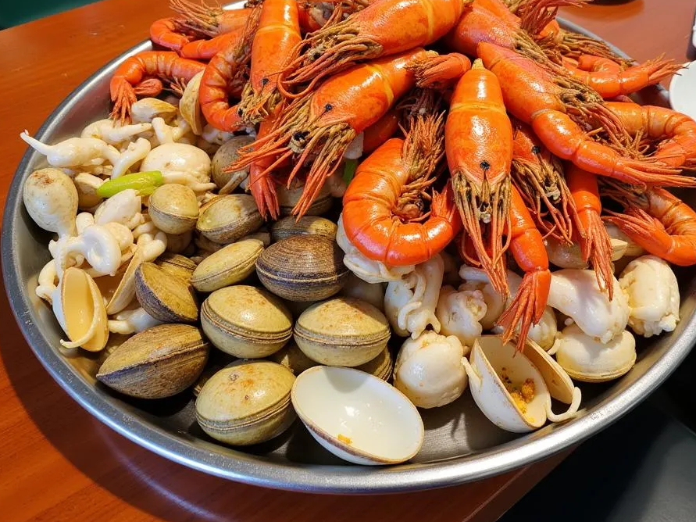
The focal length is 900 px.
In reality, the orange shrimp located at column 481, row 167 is 4.5 cm wide.
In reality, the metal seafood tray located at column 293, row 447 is 41.4 cm wide.
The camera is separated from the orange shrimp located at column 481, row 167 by 64.1 cm.
